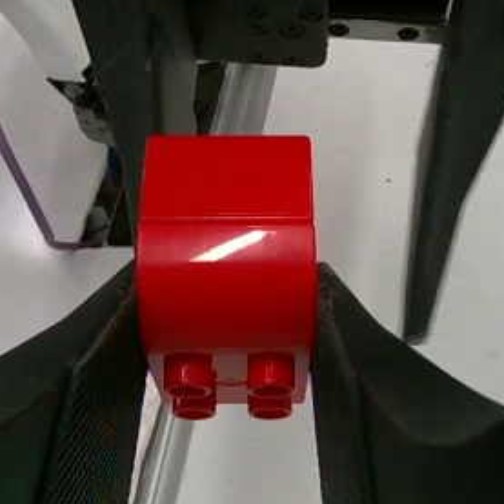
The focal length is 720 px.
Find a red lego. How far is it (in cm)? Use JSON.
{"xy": [228, 273], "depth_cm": 12.5}
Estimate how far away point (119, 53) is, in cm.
15.6
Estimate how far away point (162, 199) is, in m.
0.131
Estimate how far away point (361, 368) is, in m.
0.090
